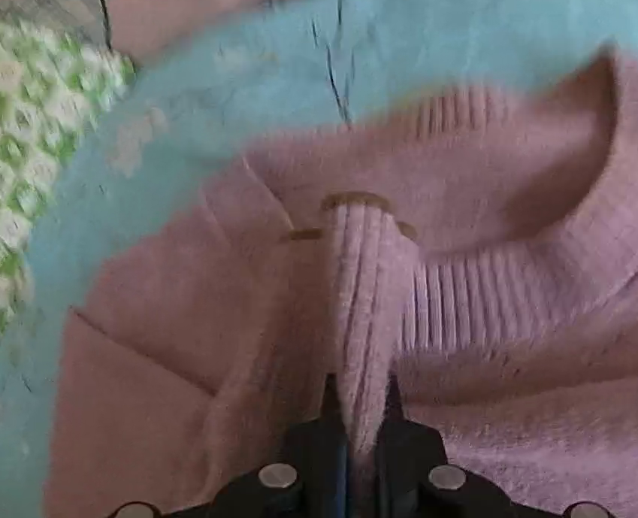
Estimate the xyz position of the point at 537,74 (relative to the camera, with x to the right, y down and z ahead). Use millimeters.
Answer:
(88, -76, 163)

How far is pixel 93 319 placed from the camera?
23.0 cm

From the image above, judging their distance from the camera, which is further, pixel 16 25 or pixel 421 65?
pixel 16 25

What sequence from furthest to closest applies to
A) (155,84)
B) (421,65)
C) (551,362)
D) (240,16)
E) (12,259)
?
1. (12,259)
2. (155,84)
3. (240,16)
4. (421,65)
5. (551,362)

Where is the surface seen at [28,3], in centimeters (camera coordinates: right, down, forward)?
(-32.0, -27.7, 37.3)

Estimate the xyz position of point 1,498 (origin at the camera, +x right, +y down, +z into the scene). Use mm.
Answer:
(-279, 200, 289)

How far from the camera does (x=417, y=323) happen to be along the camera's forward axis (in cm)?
12.5

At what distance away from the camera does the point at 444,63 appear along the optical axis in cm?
19.3

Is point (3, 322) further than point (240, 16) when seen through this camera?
Yes

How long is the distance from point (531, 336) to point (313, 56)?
204mm

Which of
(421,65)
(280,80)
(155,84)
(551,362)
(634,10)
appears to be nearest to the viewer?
(551,362)

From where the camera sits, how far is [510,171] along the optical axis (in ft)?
0.454

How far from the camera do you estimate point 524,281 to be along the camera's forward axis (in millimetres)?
122

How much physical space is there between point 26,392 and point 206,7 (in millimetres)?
355

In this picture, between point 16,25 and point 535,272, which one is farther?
point 16,25

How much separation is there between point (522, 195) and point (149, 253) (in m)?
0.175

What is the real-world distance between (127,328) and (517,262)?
17.4cm

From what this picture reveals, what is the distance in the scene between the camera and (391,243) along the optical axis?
0.122m

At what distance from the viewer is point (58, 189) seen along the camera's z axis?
40.9 centimetres

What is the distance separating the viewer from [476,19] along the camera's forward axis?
7.48 inches

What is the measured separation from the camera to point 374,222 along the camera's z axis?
12.4 cm

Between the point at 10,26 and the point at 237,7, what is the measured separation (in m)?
0.297

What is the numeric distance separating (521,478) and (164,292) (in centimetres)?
16.4
